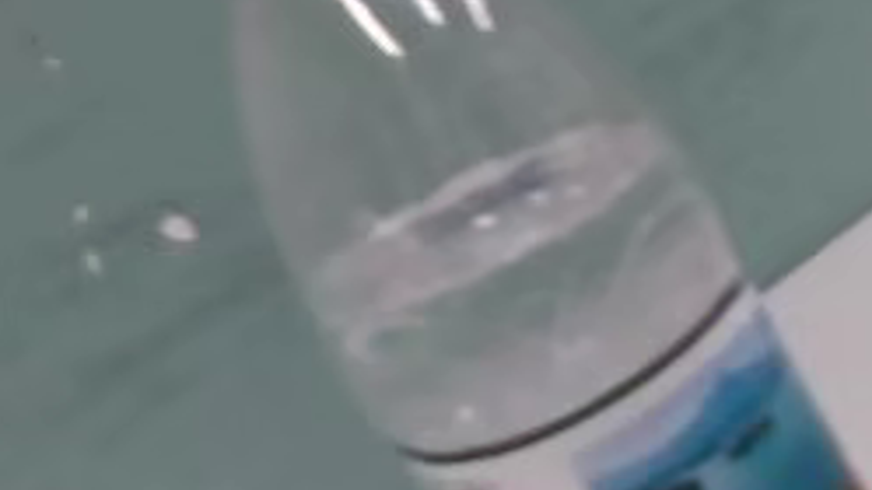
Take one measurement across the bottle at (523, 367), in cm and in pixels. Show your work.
Actual span ≈ 6.1 cm
Edges: (390, 446), (731, 245)
Apparent span = √((731 − 390)² + (446 − 245)²) = 396 px
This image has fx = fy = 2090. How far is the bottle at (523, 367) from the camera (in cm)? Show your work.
Distance = focal length × actual span ÷ apparent span = 2090 × 6.1 ÷ 396 = 32.2 cm
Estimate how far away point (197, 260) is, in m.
0.601
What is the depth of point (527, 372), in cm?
30.6
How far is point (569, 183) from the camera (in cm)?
30.6
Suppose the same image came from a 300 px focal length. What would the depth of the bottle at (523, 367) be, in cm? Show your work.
Distance = focal length × actual span ÷ apparent span = 300 × 6.1 ÷ 396 = 4.6 cm
